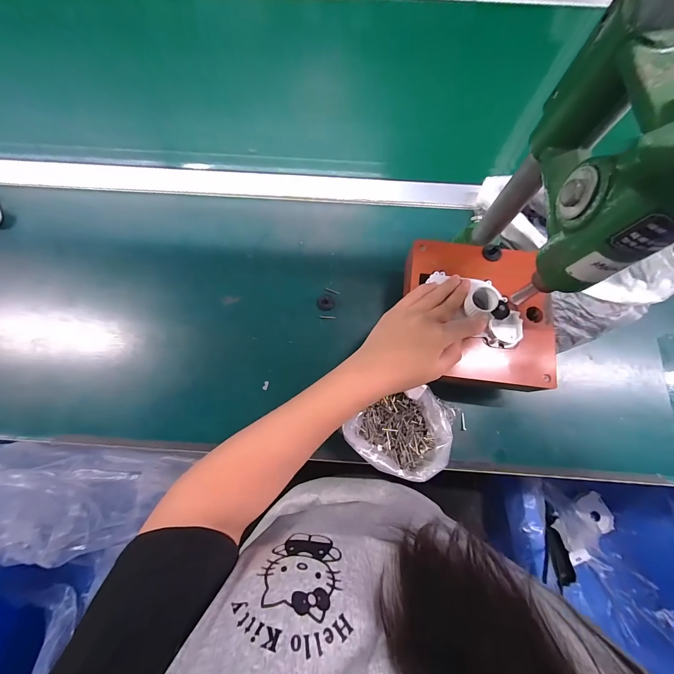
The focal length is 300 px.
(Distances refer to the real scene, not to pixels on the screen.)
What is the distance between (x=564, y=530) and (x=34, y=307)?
3.373 feet

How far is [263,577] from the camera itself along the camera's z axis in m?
0.230

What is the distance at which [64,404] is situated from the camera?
1.184 ft

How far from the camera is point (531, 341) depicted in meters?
0.319

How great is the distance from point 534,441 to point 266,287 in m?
0.380

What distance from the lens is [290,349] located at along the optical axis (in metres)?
0.381

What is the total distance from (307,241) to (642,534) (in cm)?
89.7

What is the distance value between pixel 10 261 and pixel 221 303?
11.73 inches

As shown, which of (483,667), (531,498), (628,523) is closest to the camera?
(483,667)

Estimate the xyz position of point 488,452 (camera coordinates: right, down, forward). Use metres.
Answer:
(0.177, 0.135, 0.352)

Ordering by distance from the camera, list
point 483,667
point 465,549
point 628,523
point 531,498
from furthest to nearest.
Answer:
point 628,523, point 531,498, point 465,549, point 483,667

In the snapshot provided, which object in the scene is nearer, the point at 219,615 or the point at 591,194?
the point at 591,194

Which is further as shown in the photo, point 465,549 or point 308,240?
point 308,240

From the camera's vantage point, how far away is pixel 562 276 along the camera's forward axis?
209mm

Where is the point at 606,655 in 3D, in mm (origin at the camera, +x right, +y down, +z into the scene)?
(149, 176, 167)

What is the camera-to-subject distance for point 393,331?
0.279 meters

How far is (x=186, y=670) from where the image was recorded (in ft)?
0.568

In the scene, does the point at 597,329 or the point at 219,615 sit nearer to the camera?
the point at 219,615

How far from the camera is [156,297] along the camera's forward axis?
1.304 ft

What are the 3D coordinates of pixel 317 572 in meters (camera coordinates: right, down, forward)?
(-0.015, 0.182, 0.234)

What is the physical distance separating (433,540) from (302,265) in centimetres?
33.6

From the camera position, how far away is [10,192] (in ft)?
1.409

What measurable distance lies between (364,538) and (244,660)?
0.134m
